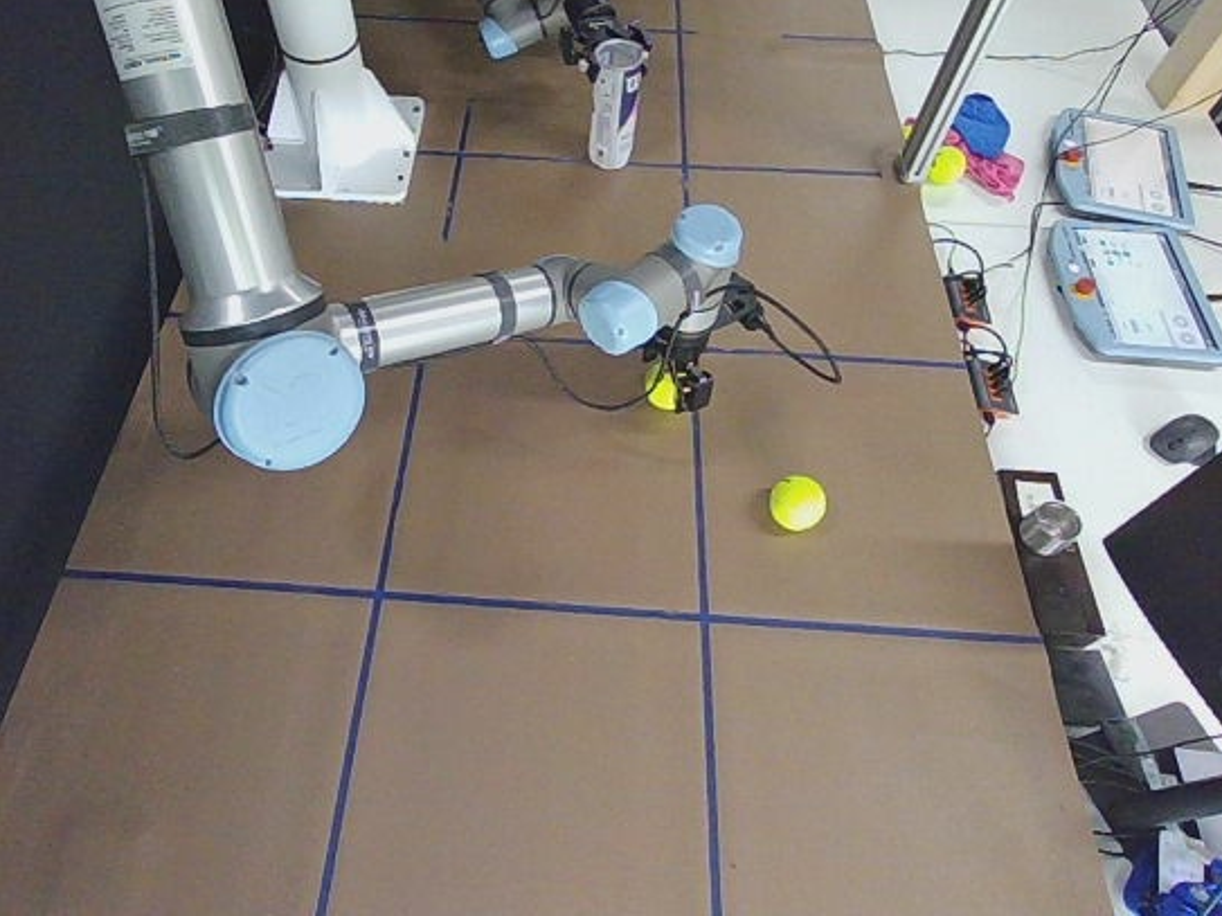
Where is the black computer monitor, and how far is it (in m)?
(1191, 559), 0.882 m
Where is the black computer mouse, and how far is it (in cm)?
(1191, 439), 122.8 cm
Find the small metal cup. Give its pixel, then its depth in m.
(1054, 527), 1.084 m
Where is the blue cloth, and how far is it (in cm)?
(984, 127), 164.8 cm
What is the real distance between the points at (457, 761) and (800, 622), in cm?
43.2
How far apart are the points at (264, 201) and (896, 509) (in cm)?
87.3
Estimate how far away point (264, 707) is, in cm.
94.6
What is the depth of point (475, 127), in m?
1.52
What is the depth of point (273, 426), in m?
0.64
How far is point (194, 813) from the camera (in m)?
0.89
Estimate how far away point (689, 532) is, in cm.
106.8
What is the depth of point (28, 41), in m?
0.99
